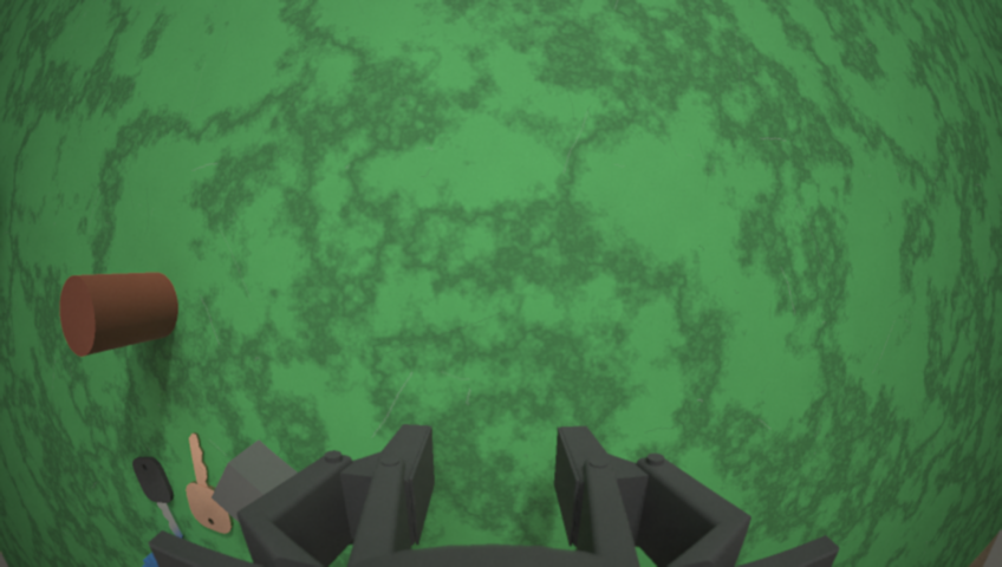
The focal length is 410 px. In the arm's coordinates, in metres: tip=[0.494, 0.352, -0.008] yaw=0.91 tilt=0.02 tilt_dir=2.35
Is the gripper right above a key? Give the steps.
Key: pixel (203, 493)
Spot straight below the gripper: (494, 437)
Gap right in the image ≈ -0.135 m
Gap up in the image ≈ -0.043 m
Image right, in the arm's axes = (cos(yaw), sin(yaw)) = (cos(0.91), sin(0.91)) = (0.614, 0.790)
Image up, in the arm's axes = (-sin(yaw), cos(yaw)) = (-0.790, 0.614)
Move = gap right × image right + gap up × image up = -0.135 × (0.614, 0.790) + (-0.043) × (-0.790, 0.614) = (-0.049, -0.133) m
Goal = tip + move = (0.494, 0.352) + (-0.049, -0.133) = (0.445, 0.219) m
Distance to move = √((-0.049)² + (-0.133)²) = 0.142 m
Lined up (within 0.02 m)? 0.142 ≥ 0.02, so no
